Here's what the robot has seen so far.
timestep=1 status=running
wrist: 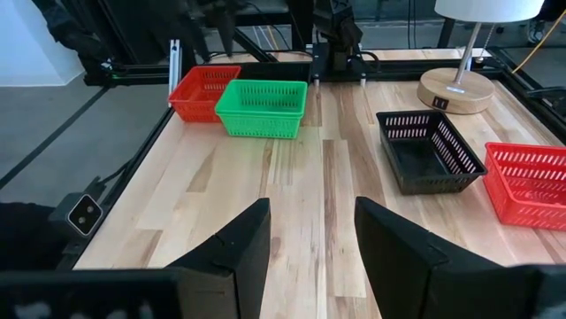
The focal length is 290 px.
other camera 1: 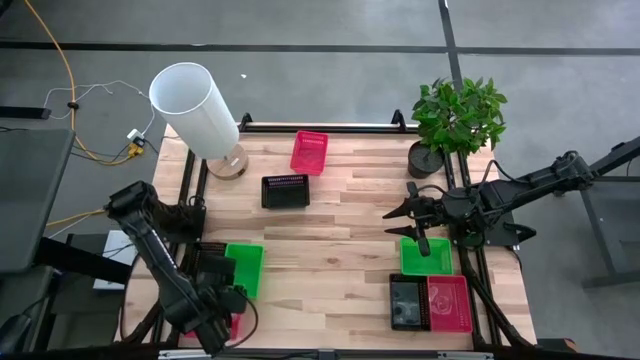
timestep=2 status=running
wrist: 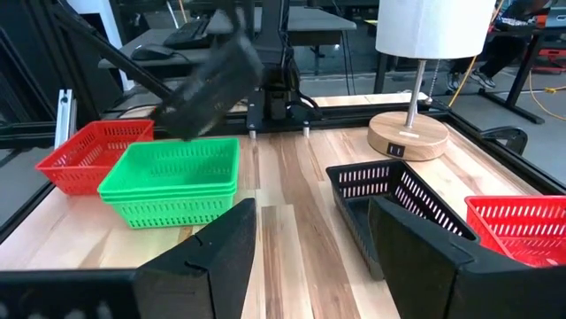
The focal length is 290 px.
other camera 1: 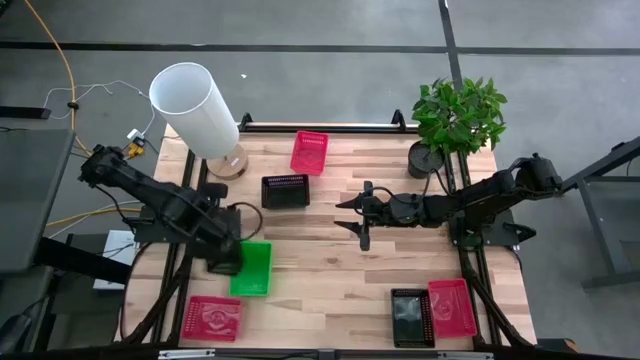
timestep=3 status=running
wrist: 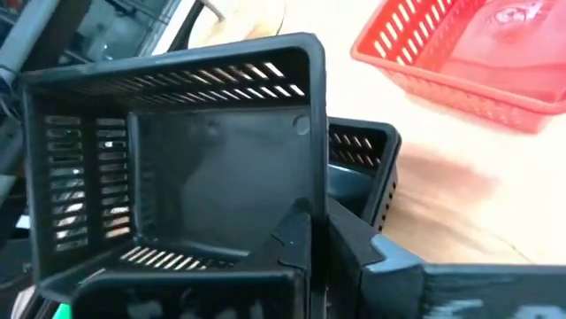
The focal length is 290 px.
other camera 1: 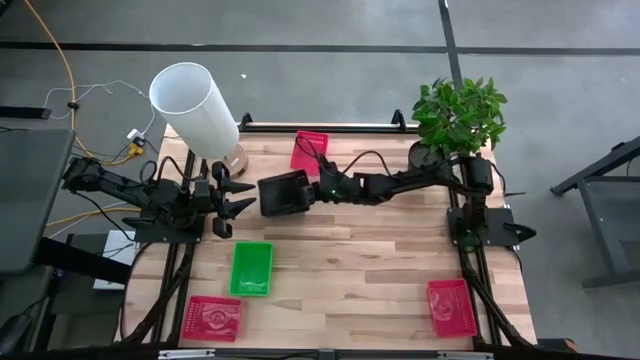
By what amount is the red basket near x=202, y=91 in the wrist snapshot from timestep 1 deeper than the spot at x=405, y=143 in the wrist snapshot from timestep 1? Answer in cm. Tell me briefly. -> by 16.0 cm
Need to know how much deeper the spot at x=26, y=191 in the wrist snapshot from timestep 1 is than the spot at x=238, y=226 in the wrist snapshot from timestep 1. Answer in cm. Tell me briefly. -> 152.2 cm behind.
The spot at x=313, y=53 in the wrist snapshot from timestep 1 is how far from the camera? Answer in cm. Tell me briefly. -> Somewhere near 74.2 cm.
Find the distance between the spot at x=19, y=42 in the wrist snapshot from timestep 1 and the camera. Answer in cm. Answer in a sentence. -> That's 231.7 cm.
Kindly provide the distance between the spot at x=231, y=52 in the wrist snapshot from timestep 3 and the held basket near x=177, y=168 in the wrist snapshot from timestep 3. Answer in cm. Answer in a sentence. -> They're about 9.7 cm apart.
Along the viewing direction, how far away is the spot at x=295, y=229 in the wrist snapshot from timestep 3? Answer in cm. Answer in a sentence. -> I'd estimate 7.6 cm.
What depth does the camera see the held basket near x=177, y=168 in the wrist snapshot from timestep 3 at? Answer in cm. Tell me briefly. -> 17.1 cm from the camera.
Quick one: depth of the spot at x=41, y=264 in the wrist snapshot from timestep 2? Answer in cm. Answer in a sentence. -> I'd estimate 31.6 cm.
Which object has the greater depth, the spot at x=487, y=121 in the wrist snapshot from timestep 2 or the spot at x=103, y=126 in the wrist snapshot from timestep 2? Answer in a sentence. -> The spot at x=487, y=121 in the wrist snapshot from timestep 2 is further away.
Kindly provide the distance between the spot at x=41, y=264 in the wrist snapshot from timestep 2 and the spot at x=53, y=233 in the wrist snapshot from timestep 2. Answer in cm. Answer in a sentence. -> I get 4.8 cm.
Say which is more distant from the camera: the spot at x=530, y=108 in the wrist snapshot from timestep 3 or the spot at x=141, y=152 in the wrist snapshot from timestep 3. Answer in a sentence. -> The spot at x=141, y=152 in the wrist snapshot from timestep 3 is further away.
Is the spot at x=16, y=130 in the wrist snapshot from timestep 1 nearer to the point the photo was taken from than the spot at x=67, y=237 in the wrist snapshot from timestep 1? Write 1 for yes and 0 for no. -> 0
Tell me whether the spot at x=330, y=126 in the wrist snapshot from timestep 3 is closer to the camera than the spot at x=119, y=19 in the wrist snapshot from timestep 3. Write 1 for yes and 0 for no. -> 1
